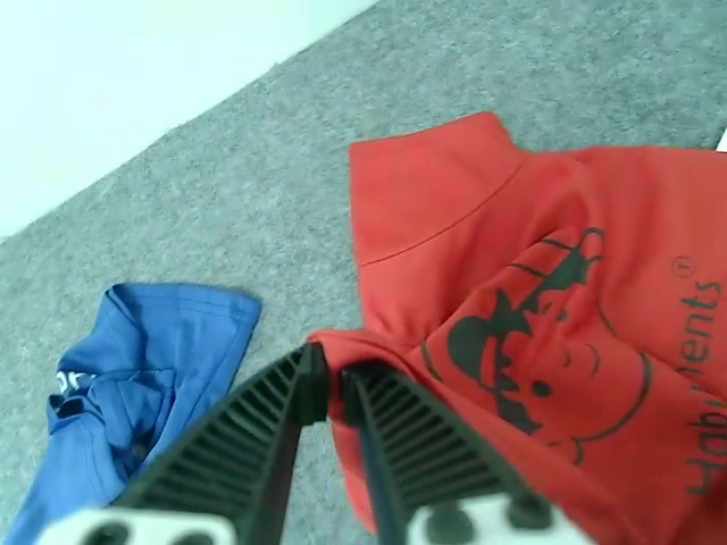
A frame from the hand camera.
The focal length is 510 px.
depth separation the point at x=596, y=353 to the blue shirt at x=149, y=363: 0.107 m.
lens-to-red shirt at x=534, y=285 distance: 0.289 m.
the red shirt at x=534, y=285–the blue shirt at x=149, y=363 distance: 0.268 m.
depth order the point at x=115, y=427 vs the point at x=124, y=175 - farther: The point at x=124, y=175.
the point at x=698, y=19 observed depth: 0.324 m.
